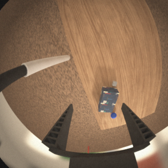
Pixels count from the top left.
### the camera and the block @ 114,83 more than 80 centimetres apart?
no

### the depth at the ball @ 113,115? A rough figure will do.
39 centimetres

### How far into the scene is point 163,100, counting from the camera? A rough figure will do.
121 centimetres

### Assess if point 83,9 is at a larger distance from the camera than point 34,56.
no

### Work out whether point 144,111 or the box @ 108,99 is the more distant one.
point 144,111

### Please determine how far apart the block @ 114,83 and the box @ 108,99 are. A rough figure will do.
8 centimetres

